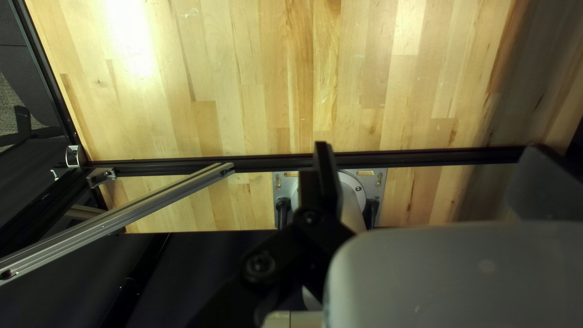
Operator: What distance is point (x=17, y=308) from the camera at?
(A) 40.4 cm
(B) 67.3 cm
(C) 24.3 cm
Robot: B
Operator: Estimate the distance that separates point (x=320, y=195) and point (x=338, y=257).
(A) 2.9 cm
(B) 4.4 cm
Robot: B
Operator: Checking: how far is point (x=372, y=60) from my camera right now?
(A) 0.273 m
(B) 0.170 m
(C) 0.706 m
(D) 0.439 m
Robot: D
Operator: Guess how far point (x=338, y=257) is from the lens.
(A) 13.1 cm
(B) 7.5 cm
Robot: B
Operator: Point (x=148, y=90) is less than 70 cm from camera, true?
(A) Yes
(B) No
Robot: A
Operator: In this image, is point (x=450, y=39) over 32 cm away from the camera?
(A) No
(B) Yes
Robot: B
